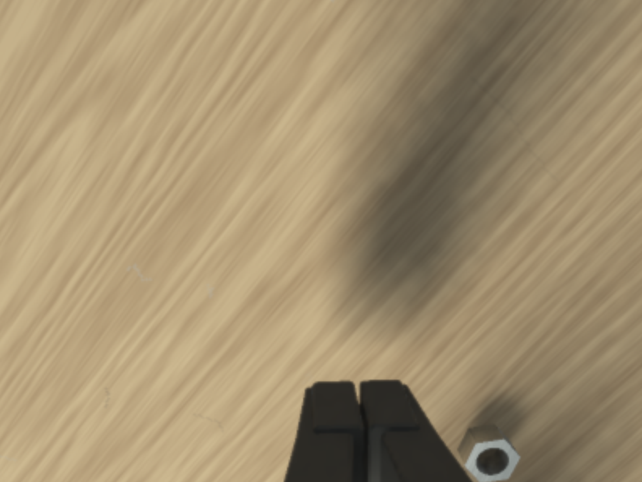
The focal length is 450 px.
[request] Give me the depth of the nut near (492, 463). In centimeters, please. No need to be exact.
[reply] 13cm
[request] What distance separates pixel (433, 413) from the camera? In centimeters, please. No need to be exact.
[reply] 13cm
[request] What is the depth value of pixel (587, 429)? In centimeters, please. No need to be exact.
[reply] 13cm
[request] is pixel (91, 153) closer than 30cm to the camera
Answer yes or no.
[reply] yes
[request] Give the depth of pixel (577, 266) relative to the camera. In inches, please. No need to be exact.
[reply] 5in
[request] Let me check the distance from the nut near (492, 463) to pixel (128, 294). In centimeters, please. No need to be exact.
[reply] 11cm
